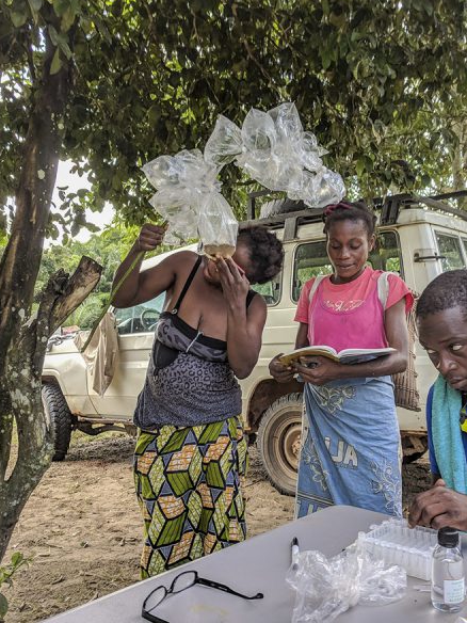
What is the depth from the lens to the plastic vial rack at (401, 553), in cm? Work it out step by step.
Edge pixels: (358, 533), (432, 557)
Actual span across the view ≈ 16.2 cm
Apparent span = √((432 − 358)² + (557 − 533)²) = 78 px
Focal length ≈ 560 px
Depth = focal length × actual span ÷ apparent span = 560 × 16.2 ÷ 78 = 116.3 cm
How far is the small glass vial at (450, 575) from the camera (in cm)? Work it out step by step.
Edge pixels: (448, 527), (448, 612)
Actual span across the view ≈ 15.0 cm
Apparent span = 612 − 527 = 85 px
Depth = focal length × actual span ÷ apparent span = 560 × 15.0 ÷ 85 = 98.8 cm
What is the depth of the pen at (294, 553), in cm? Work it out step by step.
Edge pixels: (295, 537), (294, 568)
Actual span across the view ≈ 6.8 cm
Apparent span = √((295 − 294)² + (568 − 537)²) = 31 px
Depth = focal length × actual span ÷ apparent span = 560 × 6.8 ÷ 31 = 122.8 cm
